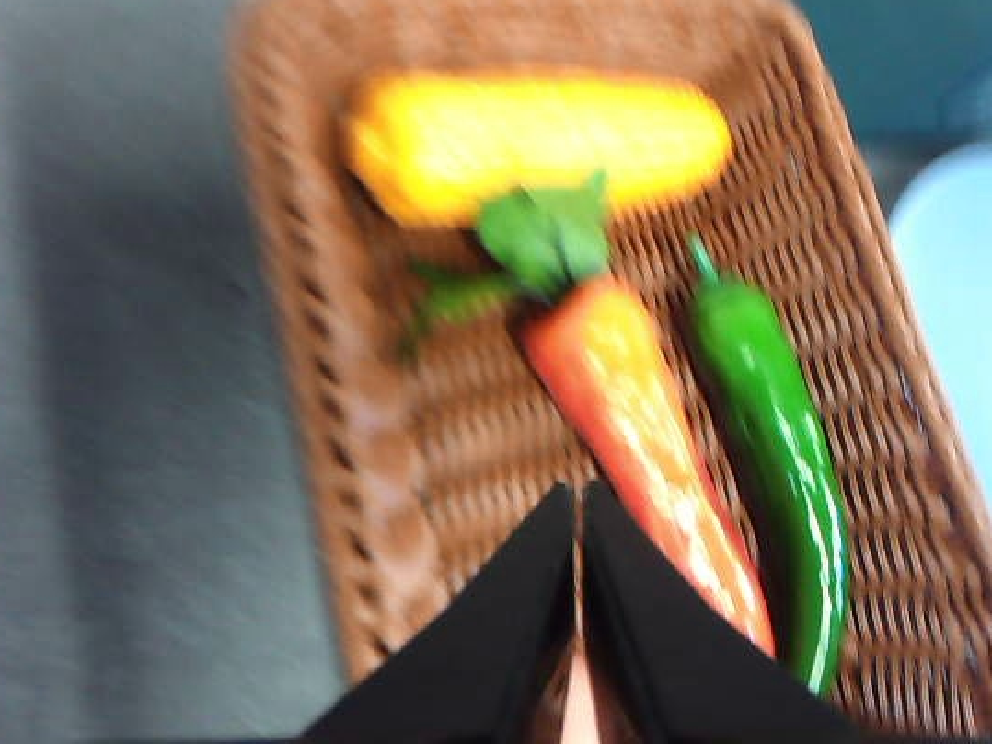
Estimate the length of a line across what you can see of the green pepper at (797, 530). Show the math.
Physical size ≈ 13.1 cm
Edge pixels: (732, 279), (835, 673)
Apparent size = √((835 - 732)² + (673 - 279)²) = 407 px
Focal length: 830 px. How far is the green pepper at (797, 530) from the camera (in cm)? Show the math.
Distance = focal length × physical size / apparent size = 830 × 13.1 / 407 = 26.7 cm
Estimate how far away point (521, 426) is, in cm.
27.4
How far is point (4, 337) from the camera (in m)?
0.232
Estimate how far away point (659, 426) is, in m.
0.254
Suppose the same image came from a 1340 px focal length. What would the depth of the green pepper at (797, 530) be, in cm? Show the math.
Distance = focal length × physical size / apparent size = 1340 × 13.1 / 407 = 43.1 cm
